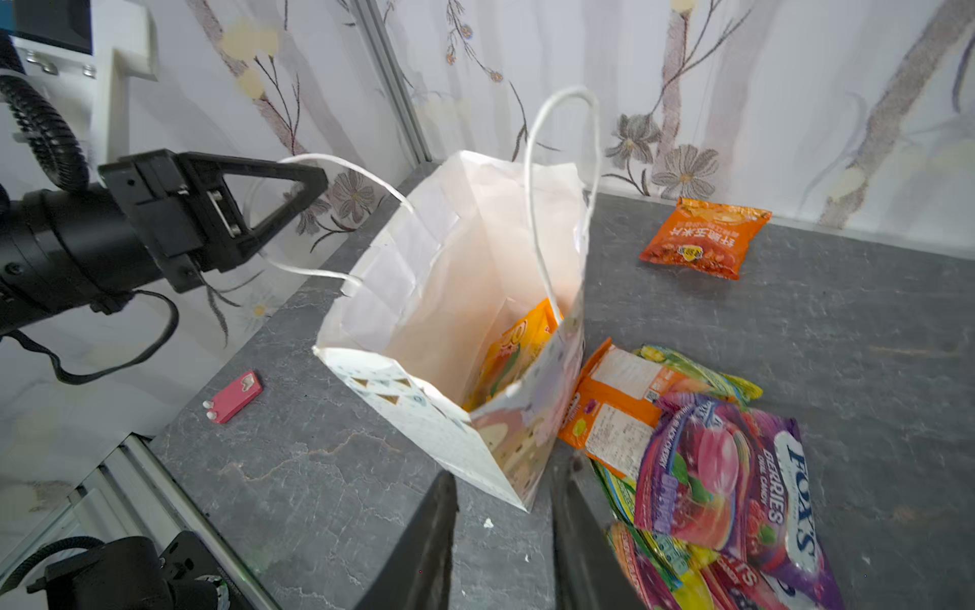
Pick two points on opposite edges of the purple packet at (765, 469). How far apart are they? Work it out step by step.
Actual size ≈ 12.9 cm
Opposite edges: (729, 556), (787, 419)
Size in pixels = √((787 - 729)² + (556 - 419)²) = 149 px
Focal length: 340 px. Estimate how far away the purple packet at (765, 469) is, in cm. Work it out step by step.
Depth = focal length × actual size / size in pixels = 340 × 12.9 / 149 = 29.4 cm
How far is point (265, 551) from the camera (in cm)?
39.9
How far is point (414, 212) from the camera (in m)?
0.292
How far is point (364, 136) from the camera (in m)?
0.739
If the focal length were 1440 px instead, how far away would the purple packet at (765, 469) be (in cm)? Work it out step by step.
Depth = focal length × actual size / size in pixels = 1440 × 12.9 / 149 = 124.7 cm
